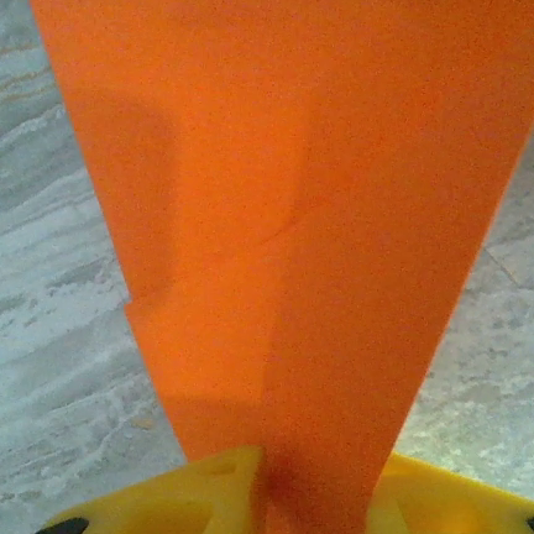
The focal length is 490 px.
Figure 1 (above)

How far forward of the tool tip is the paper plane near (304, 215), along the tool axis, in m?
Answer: 0.027 m
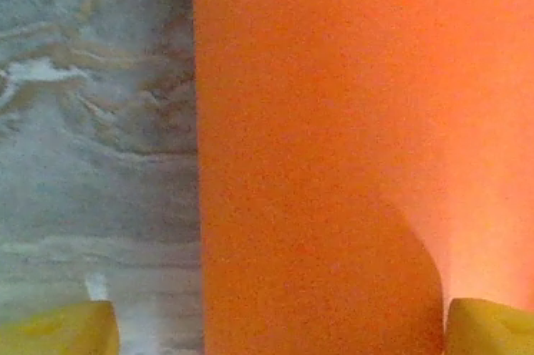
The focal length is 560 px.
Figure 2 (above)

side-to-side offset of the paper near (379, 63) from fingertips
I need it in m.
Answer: Right: 0.014 m
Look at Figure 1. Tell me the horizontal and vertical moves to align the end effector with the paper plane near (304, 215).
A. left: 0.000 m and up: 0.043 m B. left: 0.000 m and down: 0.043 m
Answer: A
